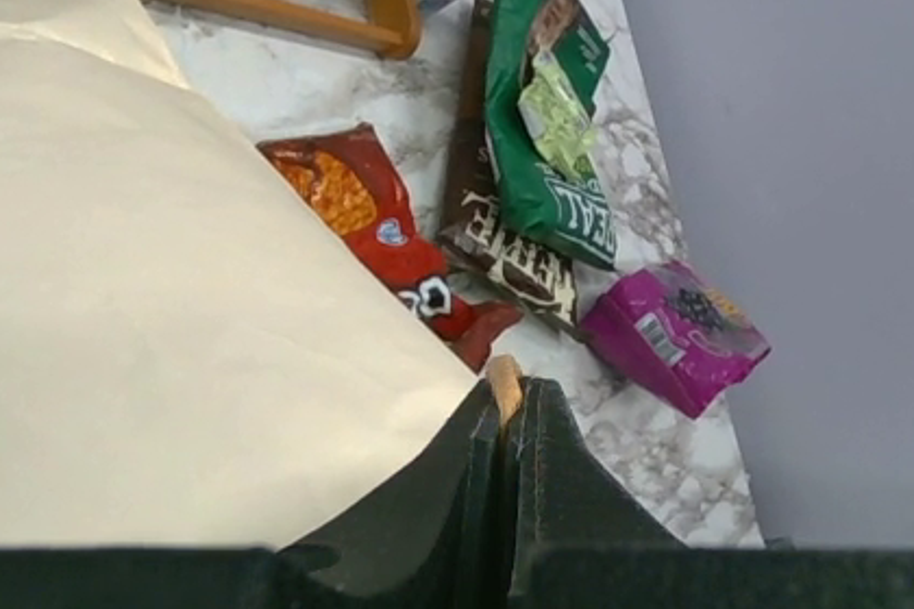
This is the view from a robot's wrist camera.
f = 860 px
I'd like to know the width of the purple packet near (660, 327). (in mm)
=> 130 millimeters
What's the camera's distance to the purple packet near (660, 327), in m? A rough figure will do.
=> 0.71 meters
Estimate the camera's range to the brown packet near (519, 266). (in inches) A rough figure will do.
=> 26 inches
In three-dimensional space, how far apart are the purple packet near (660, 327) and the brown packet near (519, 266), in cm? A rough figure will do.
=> 14 centimeters
